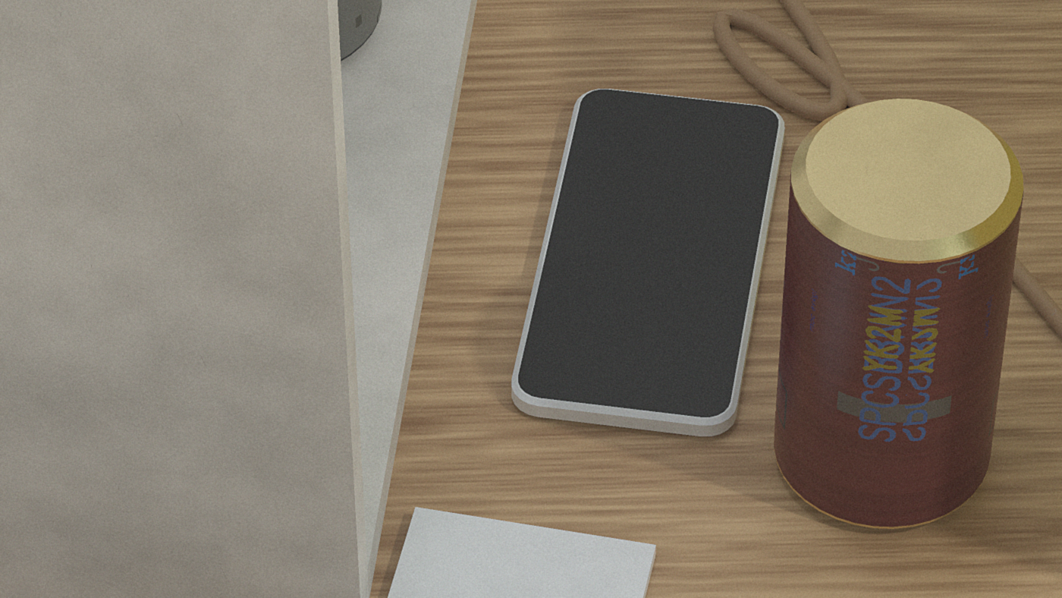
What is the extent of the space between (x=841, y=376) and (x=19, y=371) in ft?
0.78

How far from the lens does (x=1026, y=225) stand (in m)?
1.23

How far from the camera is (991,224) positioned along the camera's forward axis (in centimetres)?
106.3

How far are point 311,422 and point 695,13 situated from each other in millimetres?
314

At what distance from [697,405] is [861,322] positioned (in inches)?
4.04

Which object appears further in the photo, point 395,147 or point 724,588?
point 395,147

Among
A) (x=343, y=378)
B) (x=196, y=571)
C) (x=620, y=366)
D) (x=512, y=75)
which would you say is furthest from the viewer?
(x=512, y=75)

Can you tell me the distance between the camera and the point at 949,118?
3.578 feet

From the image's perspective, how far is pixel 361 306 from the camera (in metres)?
1.19

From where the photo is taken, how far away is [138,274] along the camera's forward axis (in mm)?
1011

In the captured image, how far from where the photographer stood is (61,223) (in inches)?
39.37

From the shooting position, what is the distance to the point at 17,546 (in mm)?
1098

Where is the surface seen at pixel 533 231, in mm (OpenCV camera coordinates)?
(1, -22, 1232)

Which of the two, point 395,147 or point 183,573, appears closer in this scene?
point 183,573

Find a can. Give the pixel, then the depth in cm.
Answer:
(894, 310), 107.0 cm

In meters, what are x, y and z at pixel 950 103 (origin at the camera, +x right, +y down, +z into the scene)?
(0.141, -0.066, 1.274)

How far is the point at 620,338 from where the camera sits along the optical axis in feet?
3.90
